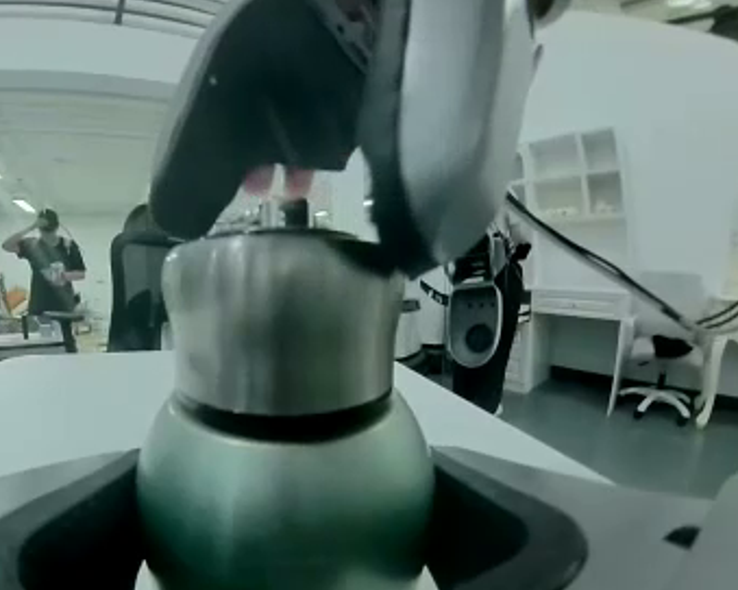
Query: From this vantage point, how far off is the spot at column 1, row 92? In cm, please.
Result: Around 136.7 centimeters.
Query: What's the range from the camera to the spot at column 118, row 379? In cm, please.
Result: Around 30.4 centimeters.
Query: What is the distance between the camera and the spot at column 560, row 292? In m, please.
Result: Around 3.119 meters.
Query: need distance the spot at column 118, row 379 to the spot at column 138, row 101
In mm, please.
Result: Around 3241 millimeters.
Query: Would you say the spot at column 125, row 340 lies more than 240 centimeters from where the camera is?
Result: No.
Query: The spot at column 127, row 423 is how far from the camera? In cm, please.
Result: Around 21.6 centimeters.
